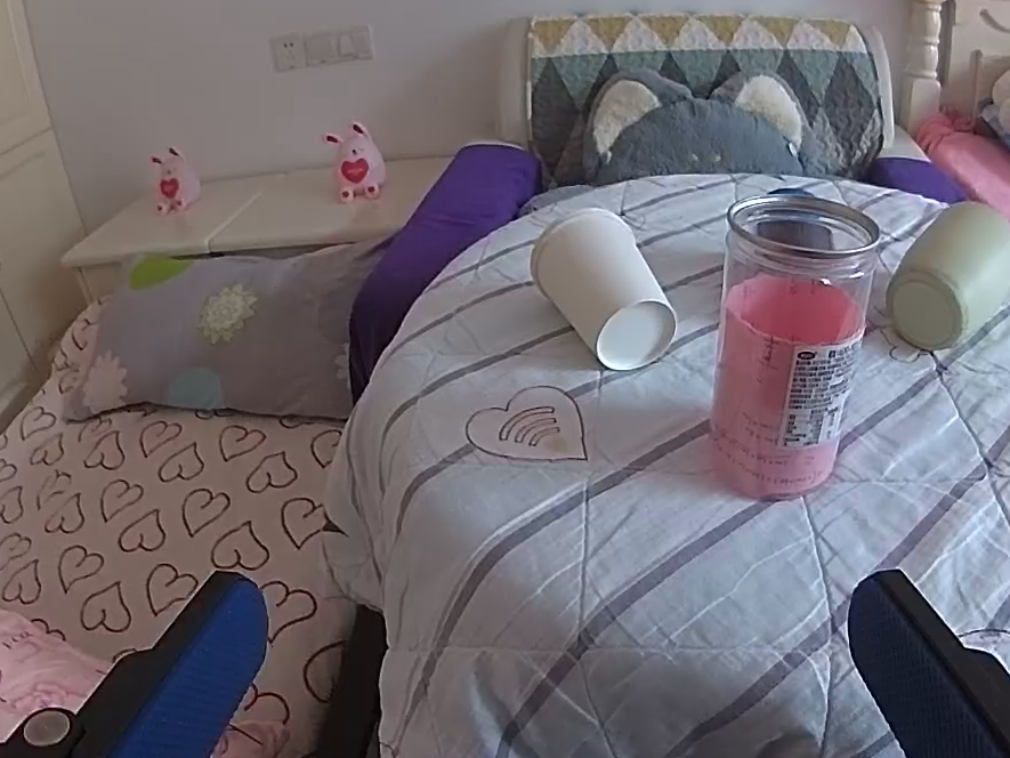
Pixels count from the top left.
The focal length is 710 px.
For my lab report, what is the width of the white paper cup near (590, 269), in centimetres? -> Looks like 6.1cm.
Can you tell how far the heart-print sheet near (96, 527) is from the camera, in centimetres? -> It's about 92.3cm away.
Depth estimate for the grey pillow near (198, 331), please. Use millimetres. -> 1137mm, roughly.
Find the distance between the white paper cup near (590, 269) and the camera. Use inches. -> 16.7in, roughly.
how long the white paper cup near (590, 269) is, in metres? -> That's around 0.108m.
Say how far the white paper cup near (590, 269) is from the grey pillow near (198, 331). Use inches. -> Estimated: 38.1in.
